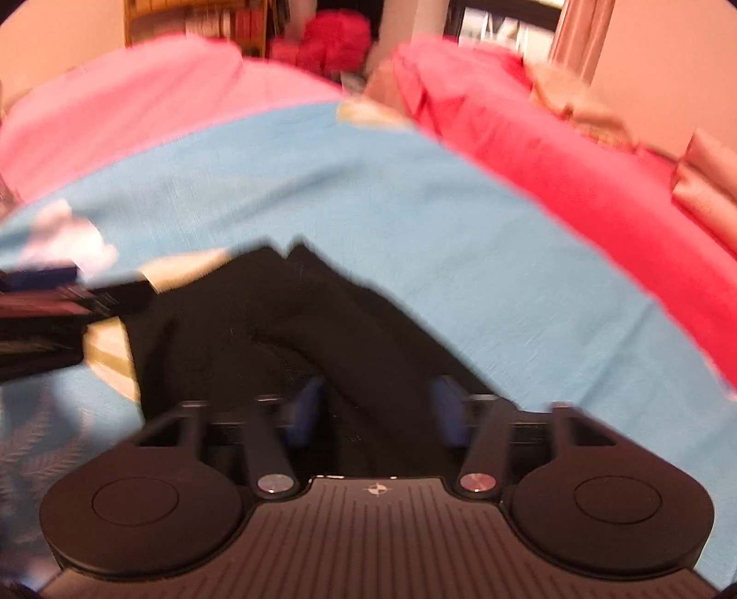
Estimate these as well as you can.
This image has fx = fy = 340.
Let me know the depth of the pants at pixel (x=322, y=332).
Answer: Close to 16.3 centimeters.
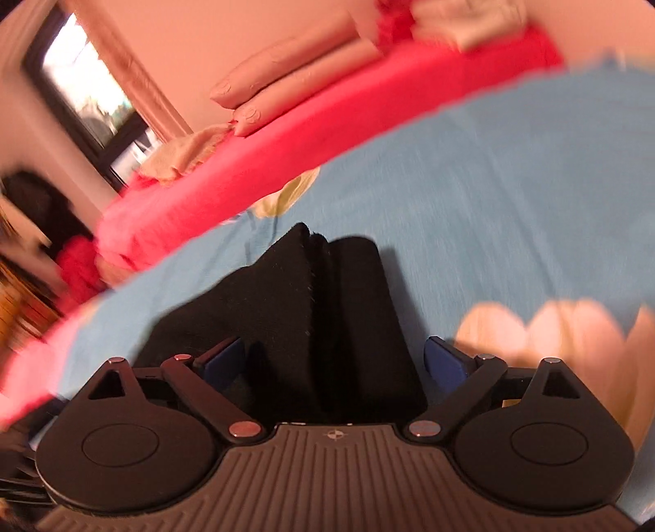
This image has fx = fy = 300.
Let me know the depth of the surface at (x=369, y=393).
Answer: Close to 12.1 centimeters.
